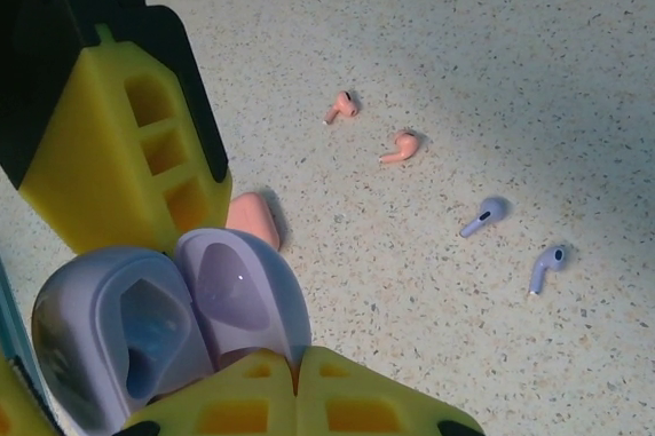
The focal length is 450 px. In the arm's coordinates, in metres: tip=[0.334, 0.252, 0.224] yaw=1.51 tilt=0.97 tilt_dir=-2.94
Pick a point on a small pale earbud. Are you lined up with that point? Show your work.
Small pale earbud: pixel (552, 259)
Where the gripper would land if lowered straight down: (419, 407)
Error right in the image: about 0.089 m
Error up in the image: about 0.078 m
Image right, in the arm's axes = (cos(yaw), sin(yaw)) = (cos(1.51), sin(1.51)) = (0.061, 0.998)
Image up, in the arm's axes = (-sin(yaw), cos(yaw)) = (-0.998, 0.061)
Move = error right * image right + error up * image up = 0.089 * (0.061, 0.998) + 0.078 * (-0.998, 0.061) = (-0.072, 0.094) m
New position = tip + move = (0.334, 0.252) + (-0.072, 0.094) = (0.262, 0.346) m
Length of the move = sqrt((-0.072)^2 + 0.094^2) = 0.118 m
Lined up (within 0.02 m)? 0.118 >= 0.02, so no
